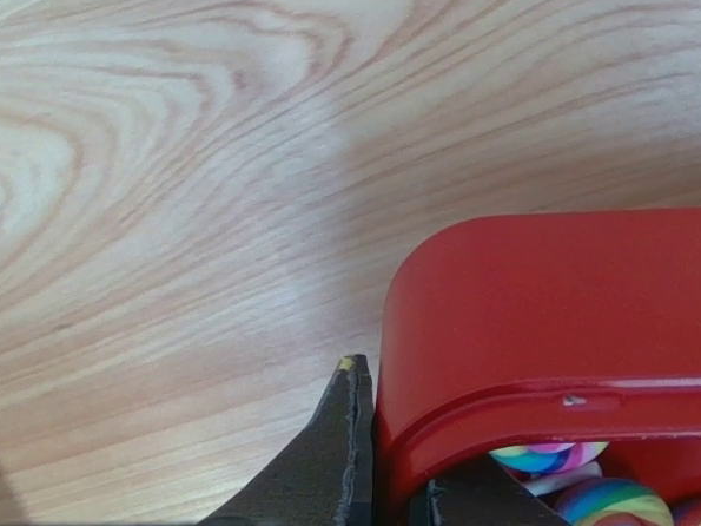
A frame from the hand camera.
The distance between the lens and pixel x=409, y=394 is 10 cm.
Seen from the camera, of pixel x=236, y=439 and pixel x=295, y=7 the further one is pixel x=236, y=439.
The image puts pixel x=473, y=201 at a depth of 18 cm.
